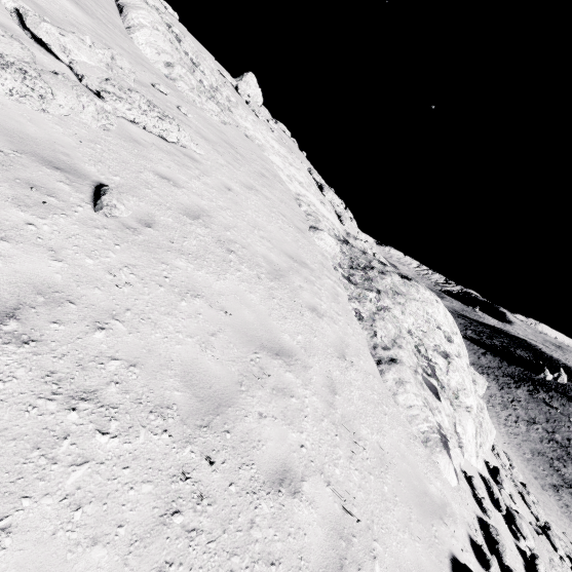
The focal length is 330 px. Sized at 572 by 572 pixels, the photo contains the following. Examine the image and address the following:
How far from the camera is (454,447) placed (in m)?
8.60

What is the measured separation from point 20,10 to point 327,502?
1092cm

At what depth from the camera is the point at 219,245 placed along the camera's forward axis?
6.61m

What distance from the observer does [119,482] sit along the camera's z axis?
272 cm

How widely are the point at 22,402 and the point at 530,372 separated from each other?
78566 millimetres

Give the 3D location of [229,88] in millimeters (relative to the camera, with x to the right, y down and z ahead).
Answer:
(-3703, -13183, 22480)

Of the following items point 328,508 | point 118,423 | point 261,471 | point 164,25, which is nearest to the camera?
point 118,423

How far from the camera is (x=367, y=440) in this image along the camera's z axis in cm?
569

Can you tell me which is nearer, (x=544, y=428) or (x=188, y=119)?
(x=188, y=119)

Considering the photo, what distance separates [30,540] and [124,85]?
8.90 metres

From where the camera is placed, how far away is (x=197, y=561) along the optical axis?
2.67 m

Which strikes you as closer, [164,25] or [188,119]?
[188,119]

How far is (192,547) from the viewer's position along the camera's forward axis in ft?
8.91

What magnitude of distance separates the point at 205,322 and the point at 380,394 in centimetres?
466

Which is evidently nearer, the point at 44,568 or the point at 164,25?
the point at 44,568

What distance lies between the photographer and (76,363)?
3172mm

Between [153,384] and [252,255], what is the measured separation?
4.25 m

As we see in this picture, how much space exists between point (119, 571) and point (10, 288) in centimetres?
263

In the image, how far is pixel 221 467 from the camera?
11.0 feet

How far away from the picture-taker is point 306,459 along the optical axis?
14.0 ft

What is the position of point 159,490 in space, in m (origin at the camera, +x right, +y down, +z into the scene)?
(-1.08, 1.76, 2.86)

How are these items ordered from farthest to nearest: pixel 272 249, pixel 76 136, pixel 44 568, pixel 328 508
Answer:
pixel 272 249 > pixel 76 136 > pixel 328 508 > pixel 44 568

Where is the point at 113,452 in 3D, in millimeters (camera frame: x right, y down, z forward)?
(-1453, 1414, 2841)
